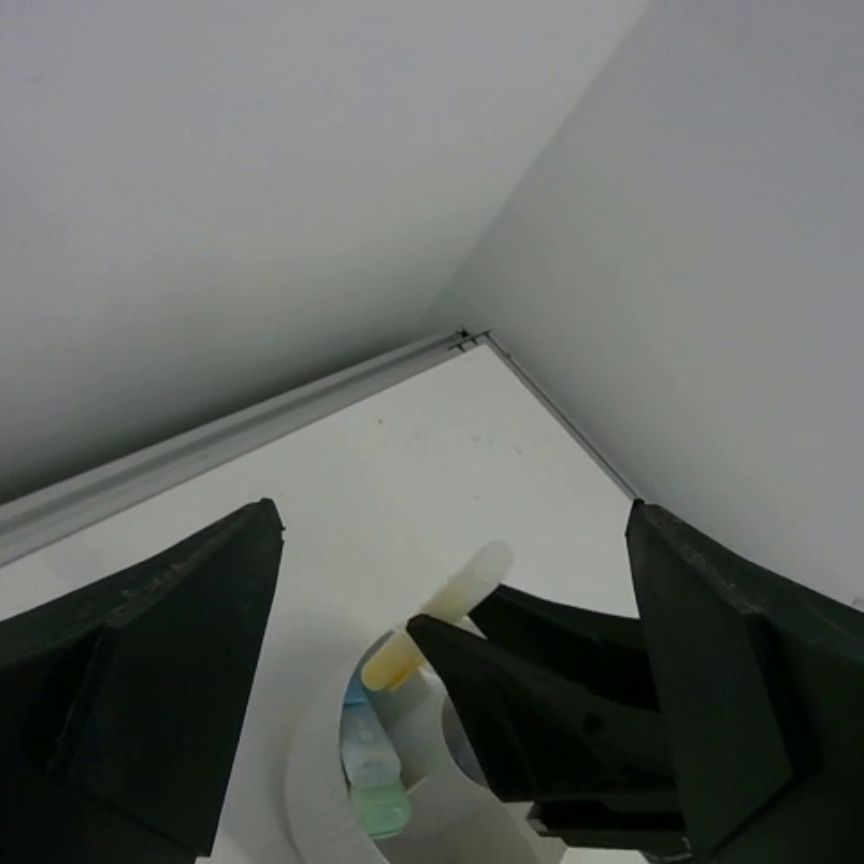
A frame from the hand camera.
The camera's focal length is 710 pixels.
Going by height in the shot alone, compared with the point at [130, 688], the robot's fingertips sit higher.
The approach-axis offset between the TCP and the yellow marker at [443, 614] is 4 cm.
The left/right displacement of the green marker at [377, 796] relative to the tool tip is 4 cm to the left.
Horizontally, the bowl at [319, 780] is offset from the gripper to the left.
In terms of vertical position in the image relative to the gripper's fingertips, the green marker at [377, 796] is further down.
